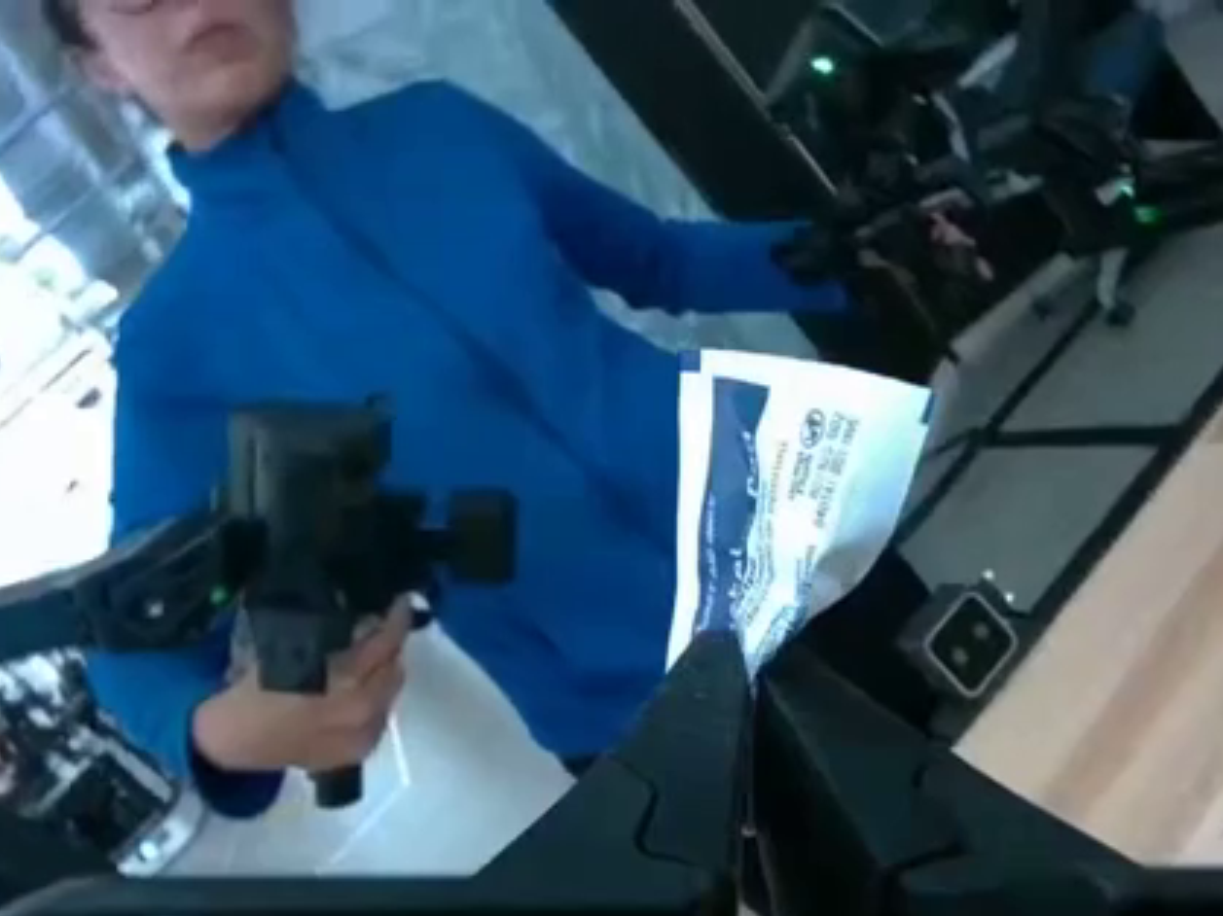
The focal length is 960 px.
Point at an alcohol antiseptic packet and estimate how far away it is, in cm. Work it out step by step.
Pixel: (798, 427)
Endpoints: (779, 646), (809, 364)
Size in the image = sqrt((809 - 779)^2 + (646 - 364)^2) = 284 px
Real size ≈ 2.9 cm
Distance from the camera = focal length * real size / size in the image = 960 * 2.9 / 284 = 9.8 cm
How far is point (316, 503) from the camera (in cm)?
41.4
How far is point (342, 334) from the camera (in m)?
0.64
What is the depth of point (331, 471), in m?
0.41
